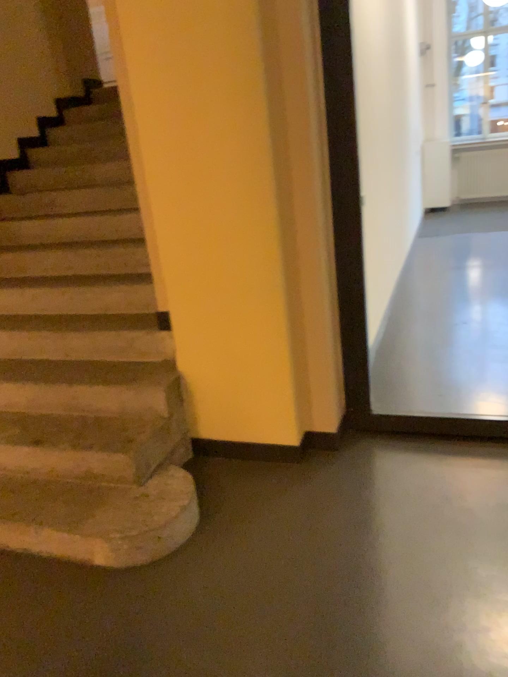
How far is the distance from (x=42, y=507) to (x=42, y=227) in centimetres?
218

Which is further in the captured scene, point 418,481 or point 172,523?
point 418,481

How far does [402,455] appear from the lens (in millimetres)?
2562

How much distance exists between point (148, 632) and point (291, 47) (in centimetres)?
210

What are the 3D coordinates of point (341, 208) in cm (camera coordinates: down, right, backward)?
(-53, 38, -246)

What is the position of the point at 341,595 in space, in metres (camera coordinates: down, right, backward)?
(0.85, 0.28, -1.83)

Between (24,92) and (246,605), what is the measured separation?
4.38 meters

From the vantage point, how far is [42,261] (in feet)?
11.7

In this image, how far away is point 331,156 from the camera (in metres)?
2.38

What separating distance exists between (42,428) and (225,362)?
2.93 ft

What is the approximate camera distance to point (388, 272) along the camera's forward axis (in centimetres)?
464

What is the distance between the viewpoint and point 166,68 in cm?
219

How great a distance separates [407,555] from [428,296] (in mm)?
3095

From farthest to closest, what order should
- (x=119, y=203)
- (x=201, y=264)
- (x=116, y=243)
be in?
(x=119, y=203) → (x=116, y=243) → (x=201, y=264)

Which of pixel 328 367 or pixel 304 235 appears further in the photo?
pixel 328 367

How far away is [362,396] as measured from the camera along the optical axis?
9.22ft

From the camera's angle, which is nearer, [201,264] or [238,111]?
[238,111]

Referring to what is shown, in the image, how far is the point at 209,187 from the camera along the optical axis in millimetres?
2299

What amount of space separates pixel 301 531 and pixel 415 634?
1.90 ft

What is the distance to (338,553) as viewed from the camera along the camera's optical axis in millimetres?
2018

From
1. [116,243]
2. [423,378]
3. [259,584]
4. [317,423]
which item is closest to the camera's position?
[259,584]

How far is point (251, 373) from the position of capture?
8.29 feet

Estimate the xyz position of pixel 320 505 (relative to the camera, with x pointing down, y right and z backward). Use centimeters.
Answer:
(70, 27, -228)
